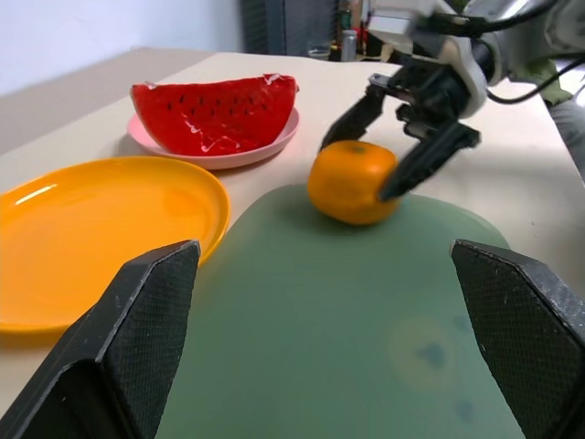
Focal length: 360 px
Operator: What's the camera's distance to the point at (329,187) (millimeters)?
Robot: 270 mm
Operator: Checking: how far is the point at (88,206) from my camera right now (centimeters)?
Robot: 32.4 cm
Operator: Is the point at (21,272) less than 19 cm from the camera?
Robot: no
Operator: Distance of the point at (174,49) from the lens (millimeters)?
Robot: 826 mm
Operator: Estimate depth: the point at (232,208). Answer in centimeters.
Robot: 31.4 cm
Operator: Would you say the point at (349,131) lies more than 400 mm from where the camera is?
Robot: no
